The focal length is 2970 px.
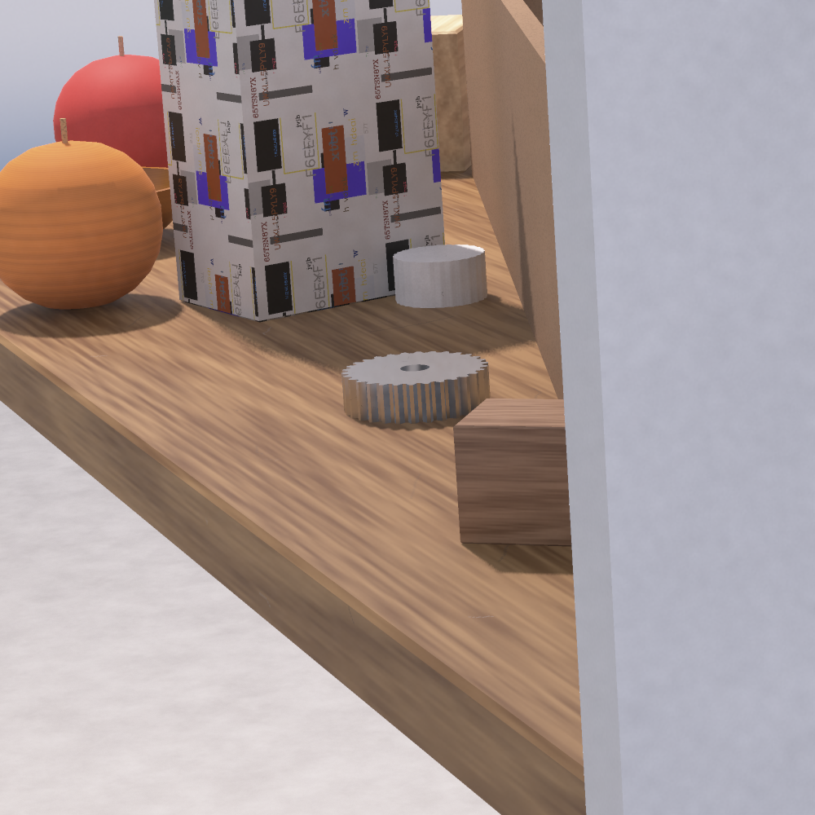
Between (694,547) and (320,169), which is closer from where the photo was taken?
(694,547)

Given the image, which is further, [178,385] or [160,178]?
[160,178]

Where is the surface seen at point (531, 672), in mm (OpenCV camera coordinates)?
(31, 67, 752)

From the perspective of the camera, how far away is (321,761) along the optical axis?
3171 mm

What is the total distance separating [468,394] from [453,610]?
0.22 m

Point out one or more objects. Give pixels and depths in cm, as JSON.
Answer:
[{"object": "gear", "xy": [415, 387], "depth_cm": 101.0}]

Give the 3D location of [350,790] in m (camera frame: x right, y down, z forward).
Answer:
(-0.059, 0.398, 3.081)

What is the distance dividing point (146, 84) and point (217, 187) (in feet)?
1.01

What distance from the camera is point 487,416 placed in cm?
86.7

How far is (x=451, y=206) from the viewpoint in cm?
142.6

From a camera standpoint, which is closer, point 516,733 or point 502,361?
point 516,733

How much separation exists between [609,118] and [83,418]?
51.0 cm

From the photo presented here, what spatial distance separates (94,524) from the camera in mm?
4148

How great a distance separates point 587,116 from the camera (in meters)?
0.60

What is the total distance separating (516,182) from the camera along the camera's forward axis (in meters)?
1.17

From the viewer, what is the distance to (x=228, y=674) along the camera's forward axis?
347.4 centimetres

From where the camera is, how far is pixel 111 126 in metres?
1.49

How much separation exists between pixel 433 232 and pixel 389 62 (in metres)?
0.07
